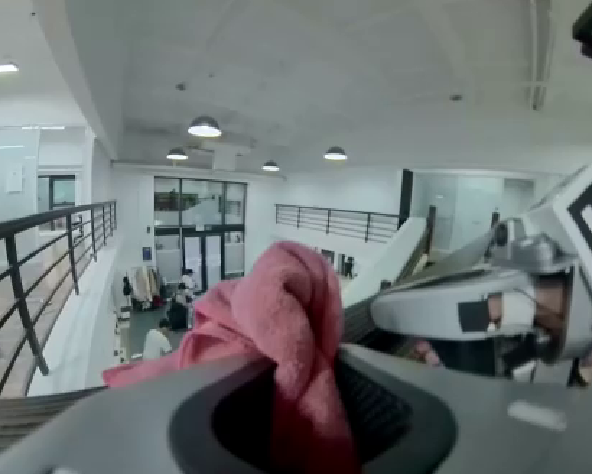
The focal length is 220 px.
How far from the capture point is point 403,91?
364.0cm

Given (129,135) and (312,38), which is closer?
(312,38)

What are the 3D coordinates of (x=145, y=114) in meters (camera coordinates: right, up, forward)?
(-3.812, 3.065, 4.370)

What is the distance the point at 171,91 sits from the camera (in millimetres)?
3694

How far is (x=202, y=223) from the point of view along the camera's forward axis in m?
7.488

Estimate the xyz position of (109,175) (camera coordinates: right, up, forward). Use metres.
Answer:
(-4.972, 1.618, 4.587)

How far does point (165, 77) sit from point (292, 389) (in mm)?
5053

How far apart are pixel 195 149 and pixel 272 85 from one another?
9.272ft

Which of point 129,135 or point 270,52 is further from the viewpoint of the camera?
point 129,135

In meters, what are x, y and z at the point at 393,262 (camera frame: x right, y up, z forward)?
(1.660, -0.433, 3.474)

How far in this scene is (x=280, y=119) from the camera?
17.974 feet

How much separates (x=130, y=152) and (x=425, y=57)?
291.88 inches

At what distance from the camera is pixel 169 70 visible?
302.0 cm

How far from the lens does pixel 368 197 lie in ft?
18.852

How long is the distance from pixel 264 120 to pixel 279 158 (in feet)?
8.097

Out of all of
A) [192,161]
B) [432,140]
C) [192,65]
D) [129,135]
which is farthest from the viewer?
[192,161]

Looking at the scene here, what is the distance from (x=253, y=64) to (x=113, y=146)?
10.879ft

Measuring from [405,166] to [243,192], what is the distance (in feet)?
19.541

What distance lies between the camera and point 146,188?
19.033 ft

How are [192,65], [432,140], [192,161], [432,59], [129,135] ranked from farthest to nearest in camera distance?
[192,161] > [129,135] > [432,140] > [192,65] > [432,59]

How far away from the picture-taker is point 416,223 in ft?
13.253

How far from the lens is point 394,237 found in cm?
368.0

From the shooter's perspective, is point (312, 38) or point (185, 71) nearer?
point (312, 38)
